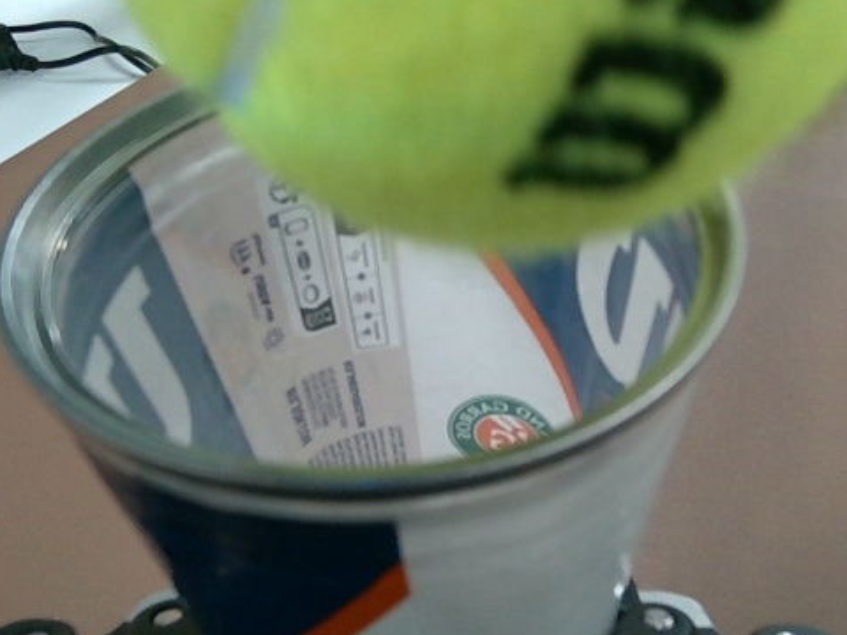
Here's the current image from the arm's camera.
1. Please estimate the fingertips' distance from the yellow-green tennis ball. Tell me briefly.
Distance is 136 millimeters.
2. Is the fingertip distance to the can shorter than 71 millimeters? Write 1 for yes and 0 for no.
1
